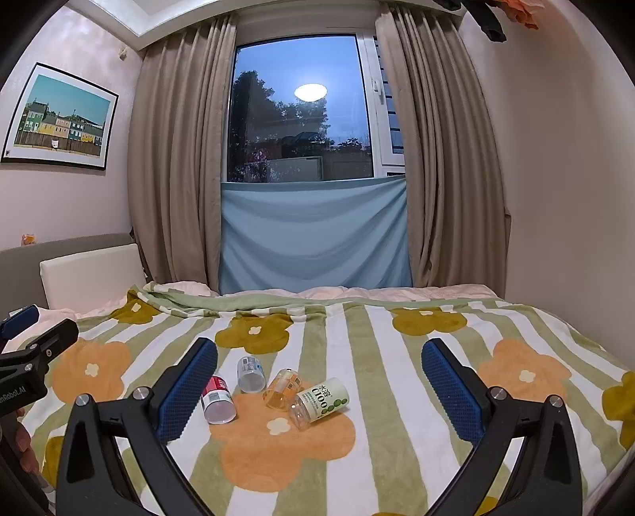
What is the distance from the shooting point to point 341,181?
1.17m

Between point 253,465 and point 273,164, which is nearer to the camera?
point 253,465

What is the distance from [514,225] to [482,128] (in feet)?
1.66

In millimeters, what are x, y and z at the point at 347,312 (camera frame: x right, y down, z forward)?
(93, 132, 768)

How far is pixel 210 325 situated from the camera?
2.412 feet

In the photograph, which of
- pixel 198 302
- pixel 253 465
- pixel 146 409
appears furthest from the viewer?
pixel 198 302

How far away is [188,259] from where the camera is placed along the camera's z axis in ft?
3.48

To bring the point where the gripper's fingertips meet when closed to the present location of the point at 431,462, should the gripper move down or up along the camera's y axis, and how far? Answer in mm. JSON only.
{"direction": "down", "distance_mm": 243}

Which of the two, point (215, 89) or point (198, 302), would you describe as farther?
point (215, 89)

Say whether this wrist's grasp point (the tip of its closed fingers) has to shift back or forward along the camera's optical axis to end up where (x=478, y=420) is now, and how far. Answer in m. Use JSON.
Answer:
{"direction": "back", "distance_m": 0.072}

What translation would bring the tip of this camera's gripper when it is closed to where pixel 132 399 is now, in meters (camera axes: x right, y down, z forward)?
(-0.067, 0.009, -0.070)

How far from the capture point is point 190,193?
3.440 feet

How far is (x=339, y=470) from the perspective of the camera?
0.850ft

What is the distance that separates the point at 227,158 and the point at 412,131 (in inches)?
39.22

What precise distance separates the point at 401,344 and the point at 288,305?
0.39 meters

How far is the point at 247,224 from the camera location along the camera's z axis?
3.977 ft

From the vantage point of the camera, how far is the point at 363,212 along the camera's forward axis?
117.5 cm

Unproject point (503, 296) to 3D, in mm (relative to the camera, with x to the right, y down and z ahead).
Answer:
(965, 133, 994)

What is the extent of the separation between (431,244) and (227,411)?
40.60 inches

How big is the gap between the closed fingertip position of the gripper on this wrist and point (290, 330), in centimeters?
59.9

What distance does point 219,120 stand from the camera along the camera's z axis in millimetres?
1062

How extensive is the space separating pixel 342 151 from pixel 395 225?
0.48 metres

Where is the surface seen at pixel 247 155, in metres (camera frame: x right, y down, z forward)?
(-0.395, -0.646, 1.222)

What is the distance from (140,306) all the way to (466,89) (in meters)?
1.78

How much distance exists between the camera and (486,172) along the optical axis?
0.89 metres

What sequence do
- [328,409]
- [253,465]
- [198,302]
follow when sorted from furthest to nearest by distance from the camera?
[198,302], [328,409], [253,465]

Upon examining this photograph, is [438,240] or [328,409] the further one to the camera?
[438,240]
